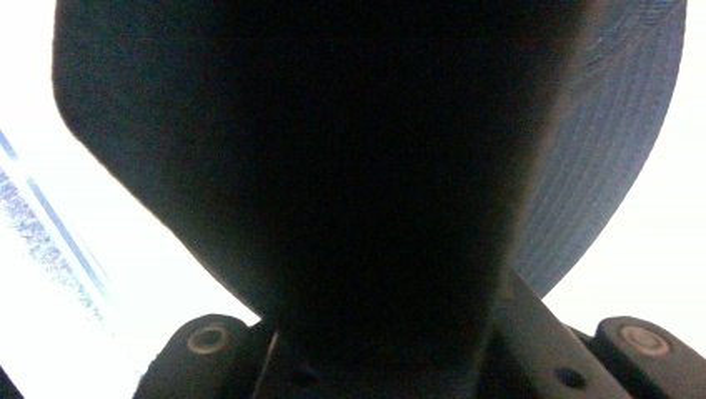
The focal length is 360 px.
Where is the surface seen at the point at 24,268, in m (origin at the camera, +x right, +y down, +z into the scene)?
(-0.807, 0.168, 0.879)

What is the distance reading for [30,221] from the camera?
2.787 feet

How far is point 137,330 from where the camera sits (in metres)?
0.90

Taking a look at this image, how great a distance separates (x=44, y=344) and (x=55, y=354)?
1.49 inches

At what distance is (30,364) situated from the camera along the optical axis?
912 millimetres

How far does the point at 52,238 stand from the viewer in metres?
0.86

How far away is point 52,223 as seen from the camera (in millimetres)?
846

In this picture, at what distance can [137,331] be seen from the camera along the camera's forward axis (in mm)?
902

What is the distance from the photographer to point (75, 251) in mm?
859

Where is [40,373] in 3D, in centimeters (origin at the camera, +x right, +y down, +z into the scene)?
(-79.6, 44.2, 91.6)

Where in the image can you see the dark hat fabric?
(350,150)

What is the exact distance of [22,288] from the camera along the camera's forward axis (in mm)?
890
